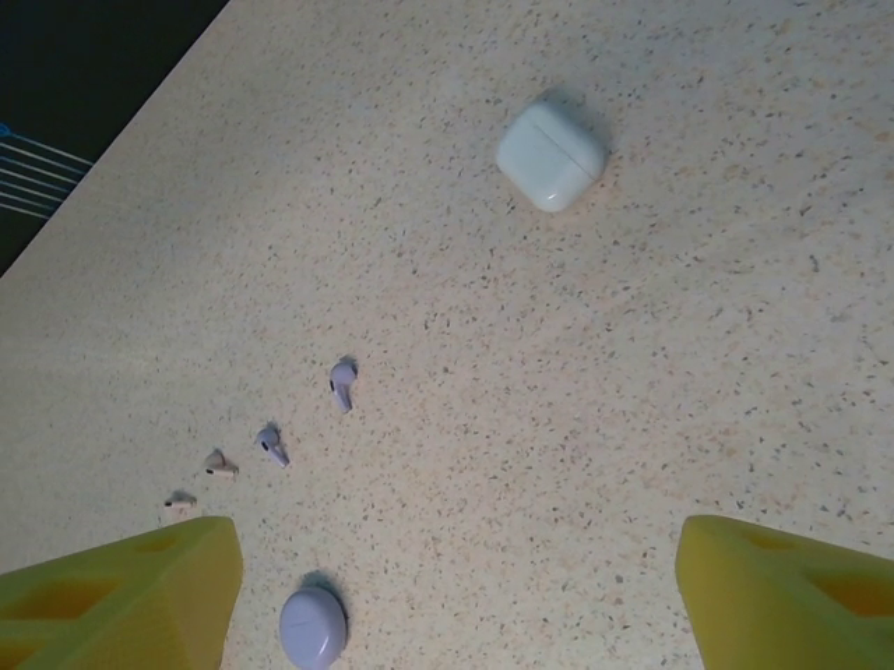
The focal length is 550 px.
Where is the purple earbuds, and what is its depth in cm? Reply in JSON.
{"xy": [342, 378], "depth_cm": 36.0}
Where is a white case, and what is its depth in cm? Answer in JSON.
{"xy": [551, 155], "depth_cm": 28.1}
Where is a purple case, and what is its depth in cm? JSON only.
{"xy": [310, 628], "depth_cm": 33.9}
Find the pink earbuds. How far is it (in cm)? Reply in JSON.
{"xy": [215, 462], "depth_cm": 42.7}
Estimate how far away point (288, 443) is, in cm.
39.4
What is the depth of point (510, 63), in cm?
32.6
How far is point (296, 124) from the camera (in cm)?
42.6
